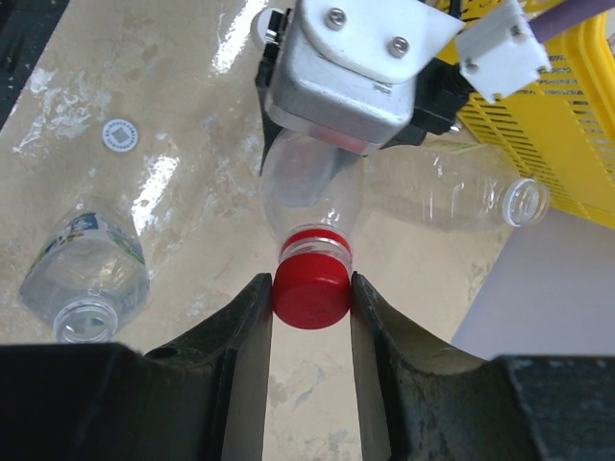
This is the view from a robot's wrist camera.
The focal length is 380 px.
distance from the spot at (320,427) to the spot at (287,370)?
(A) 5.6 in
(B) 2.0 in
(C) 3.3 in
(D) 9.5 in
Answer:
A
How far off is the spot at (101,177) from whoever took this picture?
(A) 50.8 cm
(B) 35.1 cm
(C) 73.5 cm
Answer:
B
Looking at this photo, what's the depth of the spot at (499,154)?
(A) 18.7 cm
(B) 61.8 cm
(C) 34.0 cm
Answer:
C
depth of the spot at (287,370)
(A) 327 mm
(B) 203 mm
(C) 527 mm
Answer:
C
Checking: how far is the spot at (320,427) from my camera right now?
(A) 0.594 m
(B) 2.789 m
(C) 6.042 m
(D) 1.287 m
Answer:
A
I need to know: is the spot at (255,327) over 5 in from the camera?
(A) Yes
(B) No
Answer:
B
